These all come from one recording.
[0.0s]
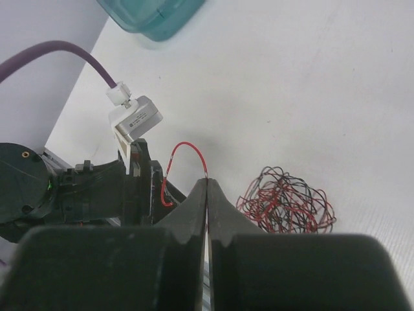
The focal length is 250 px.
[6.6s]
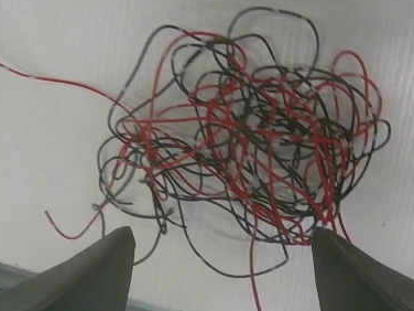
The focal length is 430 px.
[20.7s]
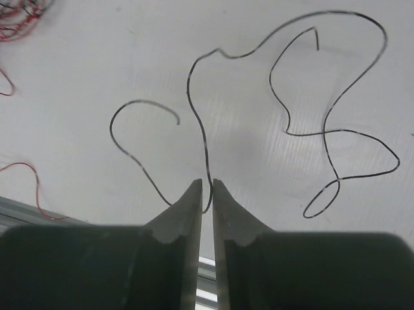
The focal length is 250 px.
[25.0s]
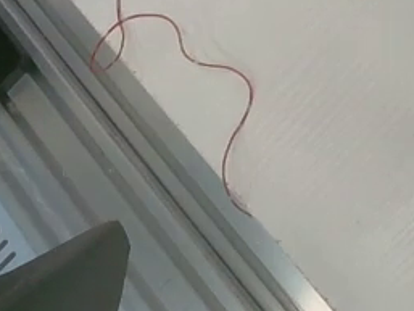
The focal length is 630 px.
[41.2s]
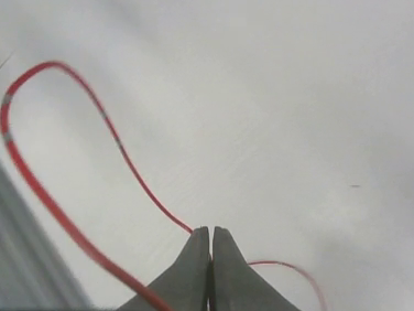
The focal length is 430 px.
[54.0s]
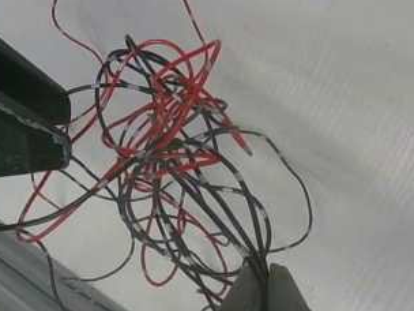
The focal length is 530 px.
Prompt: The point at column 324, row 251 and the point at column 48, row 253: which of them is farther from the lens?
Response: The point at column 48, row 253

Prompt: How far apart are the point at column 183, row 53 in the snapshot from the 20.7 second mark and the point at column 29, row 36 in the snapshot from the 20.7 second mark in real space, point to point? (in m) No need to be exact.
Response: 0.19 meters

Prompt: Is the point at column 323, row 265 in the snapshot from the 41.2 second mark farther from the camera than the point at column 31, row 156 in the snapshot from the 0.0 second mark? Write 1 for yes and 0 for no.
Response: 1

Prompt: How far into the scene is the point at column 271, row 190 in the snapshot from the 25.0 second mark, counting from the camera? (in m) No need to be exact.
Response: 0.39 meters

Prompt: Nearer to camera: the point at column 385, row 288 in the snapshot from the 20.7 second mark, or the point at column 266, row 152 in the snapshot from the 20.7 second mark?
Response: The point at column 385, row 288 in the snapshot from the 20.7 second mark

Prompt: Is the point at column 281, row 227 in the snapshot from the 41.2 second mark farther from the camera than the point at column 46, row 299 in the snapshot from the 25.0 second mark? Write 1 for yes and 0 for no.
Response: 1

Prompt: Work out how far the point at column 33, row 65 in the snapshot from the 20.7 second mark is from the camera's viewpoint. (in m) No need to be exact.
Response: 0.30 meters

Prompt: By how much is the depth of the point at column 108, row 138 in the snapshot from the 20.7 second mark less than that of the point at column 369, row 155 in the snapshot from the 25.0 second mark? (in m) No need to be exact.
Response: 0.07 meters

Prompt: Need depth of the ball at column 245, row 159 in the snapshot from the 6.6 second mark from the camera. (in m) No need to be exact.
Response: 0.25 meters

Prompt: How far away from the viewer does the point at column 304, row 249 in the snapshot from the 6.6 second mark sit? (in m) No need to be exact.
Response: 0.25 meters

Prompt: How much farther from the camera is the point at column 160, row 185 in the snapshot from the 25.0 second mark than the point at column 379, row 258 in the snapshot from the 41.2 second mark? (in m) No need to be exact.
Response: 0.09 meters

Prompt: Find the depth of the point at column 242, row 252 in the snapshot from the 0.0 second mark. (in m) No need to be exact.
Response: 0.03 meters

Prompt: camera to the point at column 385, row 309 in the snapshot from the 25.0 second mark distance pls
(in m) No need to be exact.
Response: 0.35 meters

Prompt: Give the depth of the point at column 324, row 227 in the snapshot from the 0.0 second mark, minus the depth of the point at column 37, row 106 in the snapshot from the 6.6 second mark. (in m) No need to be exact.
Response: 0.06 meters

